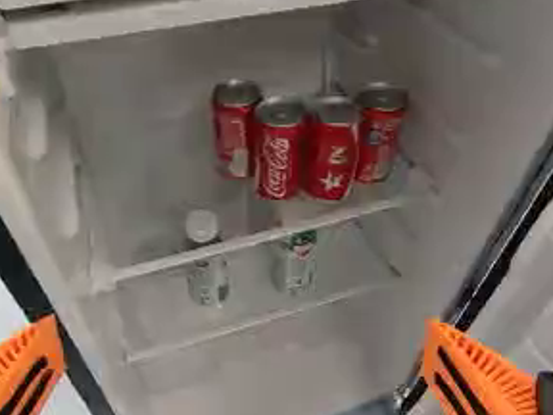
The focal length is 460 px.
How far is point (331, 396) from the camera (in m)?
0.752
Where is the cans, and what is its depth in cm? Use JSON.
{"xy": [329, 148], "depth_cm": 47.0}
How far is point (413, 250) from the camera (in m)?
0.611
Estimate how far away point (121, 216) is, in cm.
70.1
